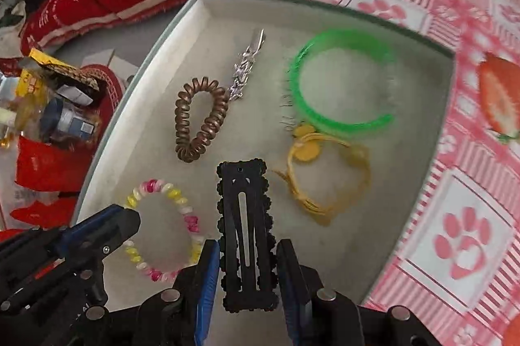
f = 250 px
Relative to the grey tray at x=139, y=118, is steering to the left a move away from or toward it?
toward
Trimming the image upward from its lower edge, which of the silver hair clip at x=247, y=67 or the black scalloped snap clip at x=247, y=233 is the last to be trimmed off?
the silver hair clip
